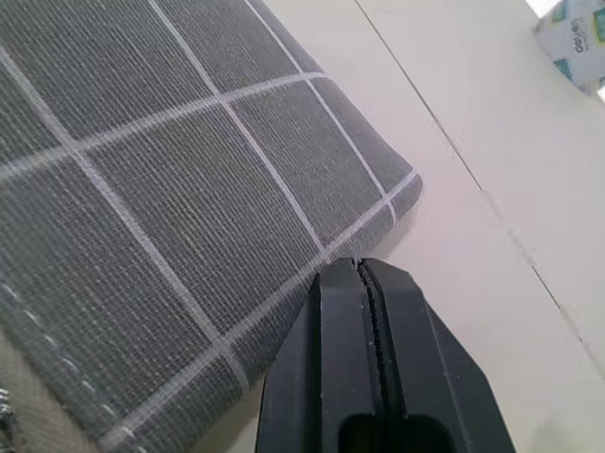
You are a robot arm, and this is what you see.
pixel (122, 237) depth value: 78 millimeters
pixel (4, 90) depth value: 78 millimeters
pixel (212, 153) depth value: 96 millimeters
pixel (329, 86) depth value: 138 millimeters
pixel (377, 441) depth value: 59 millimeters
